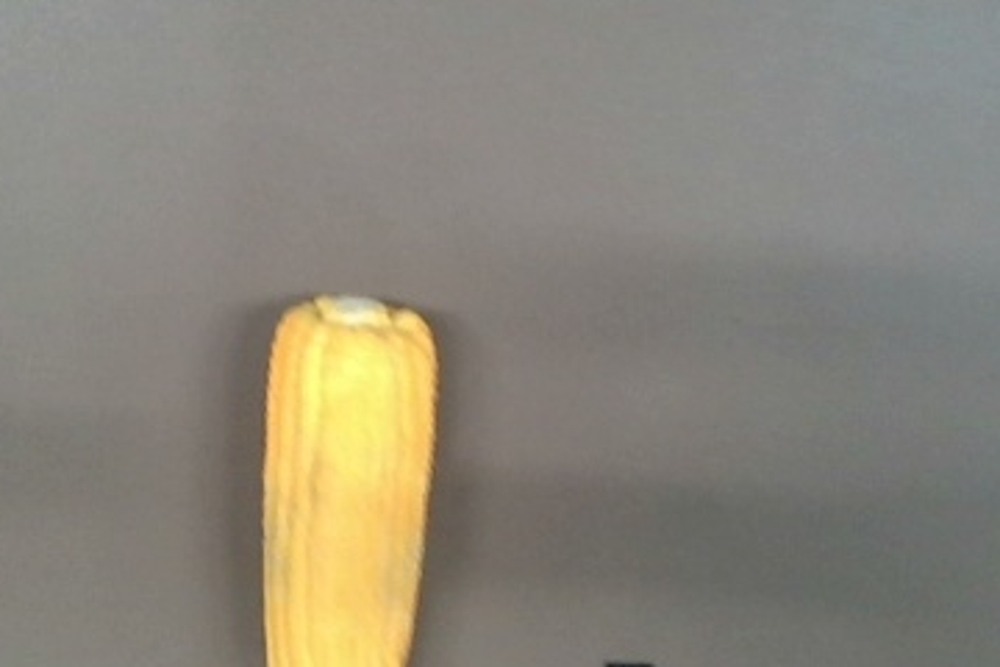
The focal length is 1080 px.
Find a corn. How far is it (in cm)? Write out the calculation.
Pixel: (354, 362)
Edges: (265, 537), (423, 543)
Size in the image = sqrt((423 - 265)^2 + (543 - 537)^2) = 158 px
True size ≈ 4.8 cm
Distance = focal length * true size / size in the image = 1080 * 4.8 / 158 = 32.8 cm
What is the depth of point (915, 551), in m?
0.362
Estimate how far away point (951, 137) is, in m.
0.335
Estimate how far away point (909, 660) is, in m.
0.369
